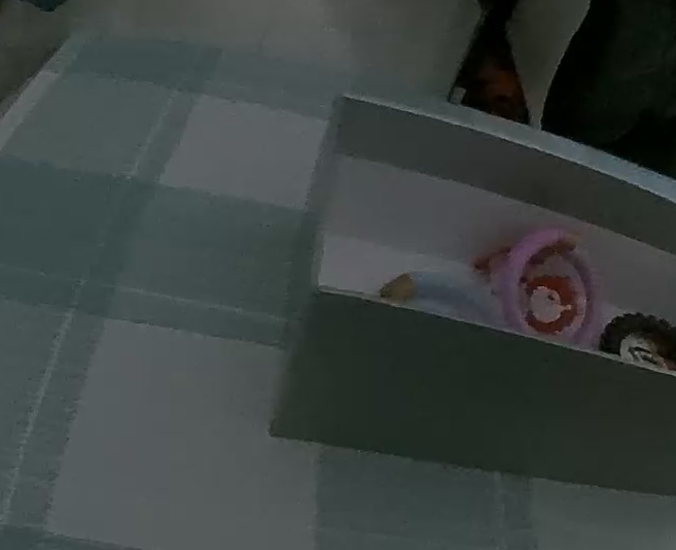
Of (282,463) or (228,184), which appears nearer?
(282,463)

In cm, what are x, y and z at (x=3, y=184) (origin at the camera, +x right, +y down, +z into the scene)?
(-13.2, -4.2, 22.7)

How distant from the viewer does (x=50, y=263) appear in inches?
8.10

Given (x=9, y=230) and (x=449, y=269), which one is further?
(x=449, y=269)

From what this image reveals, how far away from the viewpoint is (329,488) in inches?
6.81

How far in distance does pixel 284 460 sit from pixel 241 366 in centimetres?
3.5

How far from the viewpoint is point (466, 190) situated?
0.232 m

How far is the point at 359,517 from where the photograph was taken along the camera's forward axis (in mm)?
169

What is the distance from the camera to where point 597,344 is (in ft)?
0.788

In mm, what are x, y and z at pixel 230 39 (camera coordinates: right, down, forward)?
(-222, -491, 1233)

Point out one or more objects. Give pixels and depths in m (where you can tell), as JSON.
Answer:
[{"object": "box", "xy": [543, 431], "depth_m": 0.173}, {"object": "pale blue ring", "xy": [441, 289]}, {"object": "desk", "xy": [91, 451], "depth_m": 0.163}, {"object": "pink ring", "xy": [543, 286]}]

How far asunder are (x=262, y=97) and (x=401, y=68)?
1067mm

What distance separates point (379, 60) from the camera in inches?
51.57

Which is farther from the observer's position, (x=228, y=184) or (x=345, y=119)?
(x=228, y=184)

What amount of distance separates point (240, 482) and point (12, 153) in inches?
6.80

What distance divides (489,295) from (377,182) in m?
0.062

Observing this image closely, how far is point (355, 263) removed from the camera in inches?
9.35

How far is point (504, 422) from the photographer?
17.1 cm
